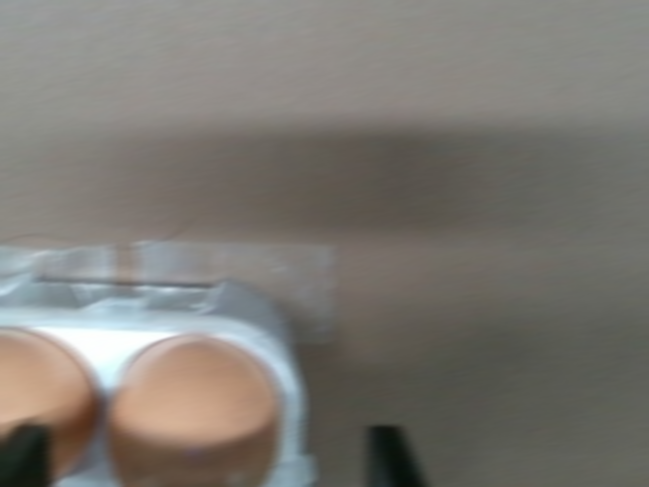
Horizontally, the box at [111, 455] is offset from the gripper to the left.
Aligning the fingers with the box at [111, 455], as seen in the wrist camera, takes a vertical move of 0.001 m down.
